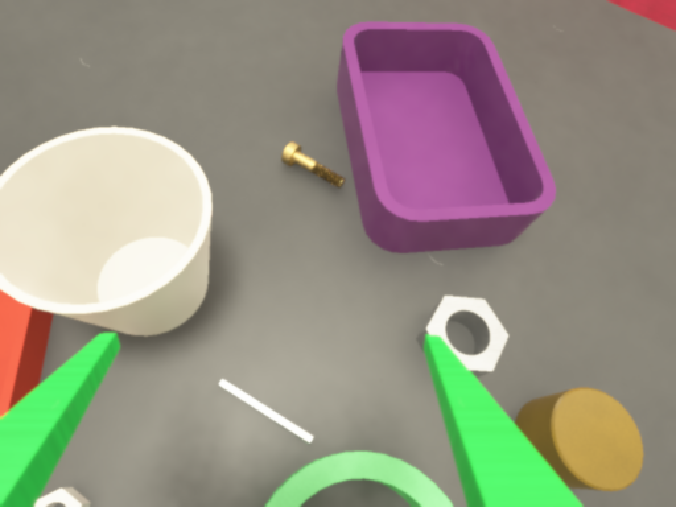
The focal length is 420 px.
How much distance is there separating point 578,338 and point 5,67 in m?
0.412

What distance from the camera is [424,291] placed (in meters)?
0.251

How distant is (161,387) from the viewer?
0.210m

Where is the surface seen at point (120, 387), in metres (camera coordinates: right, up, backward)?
(-0.107, -0.066, -0.208)

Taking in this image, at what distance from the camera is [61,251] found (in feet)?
0.652

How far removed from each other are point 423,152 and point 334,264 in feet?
0.355

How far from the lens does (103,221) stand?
0.217m

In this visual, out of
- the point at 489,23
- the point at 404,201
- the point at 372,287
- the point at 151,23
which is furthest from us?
the point at 489,23

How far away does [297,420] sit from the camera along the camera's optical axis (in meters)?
0.211

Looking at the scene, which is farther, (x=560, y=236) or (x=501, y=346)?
(x=560, y=236)

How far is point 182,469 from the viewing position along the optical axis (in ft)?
0.642

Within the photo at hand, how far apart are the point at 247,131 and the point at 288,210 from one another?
0.226ft

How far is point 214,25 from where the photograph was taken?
0.332 metres

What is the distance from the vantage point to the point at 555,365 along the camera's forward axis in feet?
0.788

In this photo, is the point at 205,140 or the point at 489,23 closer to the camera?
the point at 205,140

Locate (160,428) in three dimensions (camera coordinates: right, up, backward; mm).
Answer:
(-85, -84, -202)

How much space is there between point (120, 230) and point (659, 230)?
1.140 ft

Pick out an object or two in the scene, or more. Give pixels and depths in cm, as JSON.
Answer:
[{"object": "tray", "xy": [437, 139], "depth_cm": 30.2}, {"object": "cup", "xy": [107, 230], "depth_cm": 22.2}, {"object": "bolt", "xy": [309, 165], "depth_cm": 26.9}, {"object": "nut", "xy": [475, 324], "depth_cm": 23.4}, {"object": "cylinder", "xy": [584, 439], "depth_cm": 18.8}]
